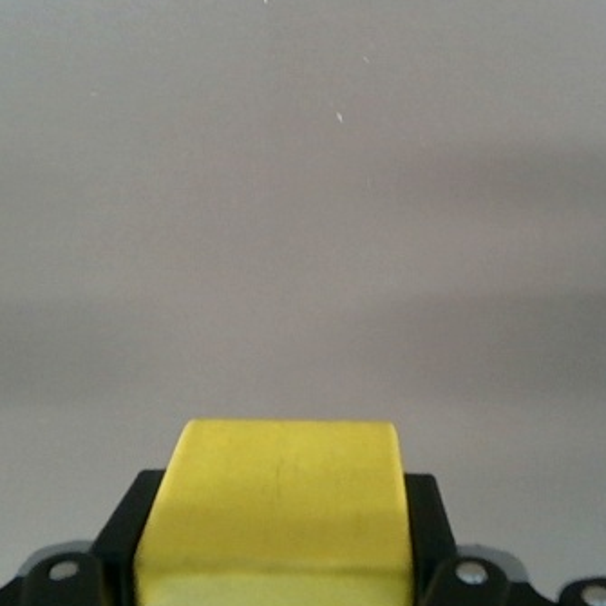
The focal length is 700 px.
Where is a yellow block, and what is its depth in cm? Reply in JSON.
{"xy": [274, 561], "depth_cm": 11.5}
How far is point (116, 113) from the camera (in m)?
0.35
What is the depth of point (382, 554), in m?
0.12
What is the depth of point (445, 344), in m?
0.39
